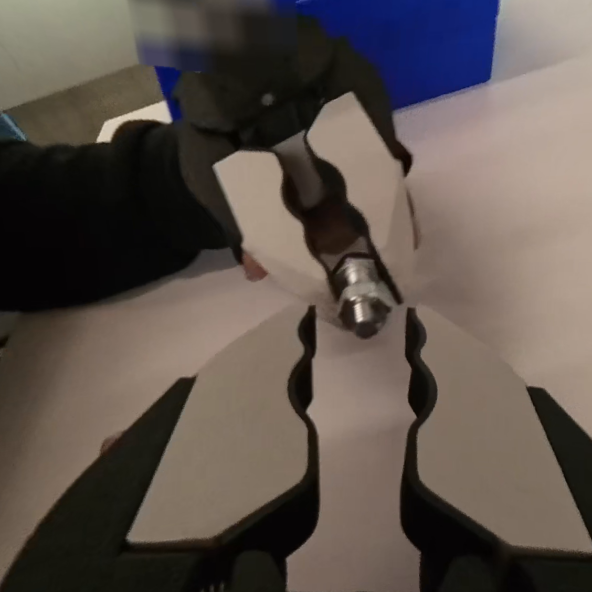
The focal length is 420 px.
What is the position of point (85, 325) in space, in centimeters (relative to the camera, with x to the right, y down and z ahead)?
(-14.4, 2.4, 32.7)

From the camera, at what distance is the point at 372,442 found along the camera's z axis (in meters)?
0.18

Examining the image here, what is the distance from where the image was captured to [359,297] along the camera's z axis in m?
0.14

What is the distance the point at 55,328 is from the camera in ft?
1.10

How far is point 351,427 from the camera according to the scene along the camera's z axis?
0.638ft

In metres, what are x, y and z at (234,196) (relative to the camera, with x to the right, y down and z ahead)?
(-0.023, -0.040, 0.186)

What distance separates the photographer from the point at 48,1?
1164 mm

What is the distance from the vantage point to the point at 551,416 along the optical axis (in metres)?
0.07

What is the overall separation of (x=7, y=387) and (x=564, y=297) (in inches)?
13.66

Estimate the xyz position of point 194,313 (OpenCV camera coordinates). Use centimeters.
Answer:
(-6.3, 1.4, 29.4)

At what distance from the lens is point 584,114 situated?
29.8 centimetres

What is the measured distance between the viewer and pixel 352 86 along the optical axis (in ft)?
0.62

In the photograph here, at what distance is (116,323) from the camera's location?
0.32 metres
